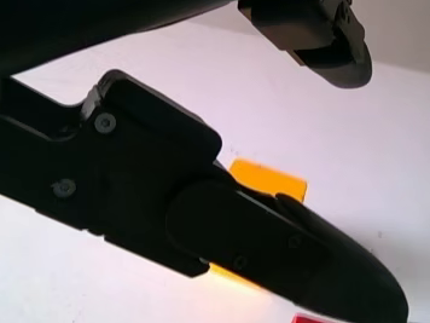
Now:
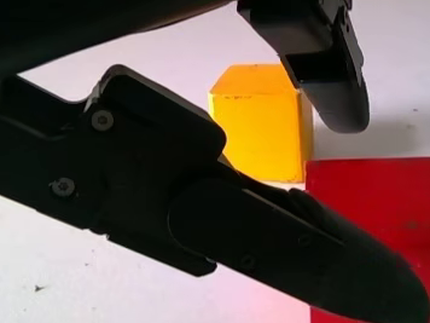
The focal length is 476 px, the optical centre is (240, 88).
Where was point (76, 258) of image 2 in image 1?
out of view
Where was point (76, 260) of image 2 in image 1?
out of view
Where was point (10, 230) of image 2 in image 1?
out of view
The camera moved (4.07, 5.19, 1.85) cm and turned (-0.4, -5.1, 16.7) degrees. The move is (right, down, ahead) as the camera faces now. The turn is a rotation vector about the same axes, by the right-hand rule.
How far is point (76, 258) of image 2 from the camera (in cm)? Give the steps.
Match in image 1: out of view, so can't triangulate
Depth by eye ~ 20.7 cm
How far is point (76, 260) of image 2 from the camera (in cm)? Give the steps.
Match in image 1: out of view, so can't triangulate
Depth by eye ~ 20.6 cm
